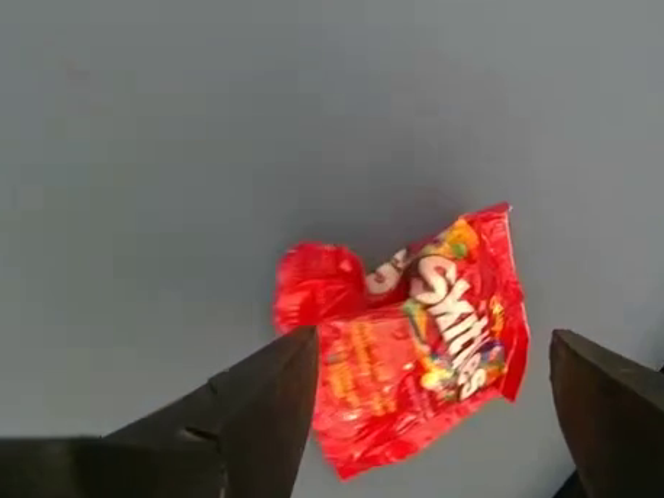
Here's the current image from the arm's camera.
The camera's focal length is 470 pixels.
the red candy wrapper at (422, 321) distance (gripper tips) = 9 mm
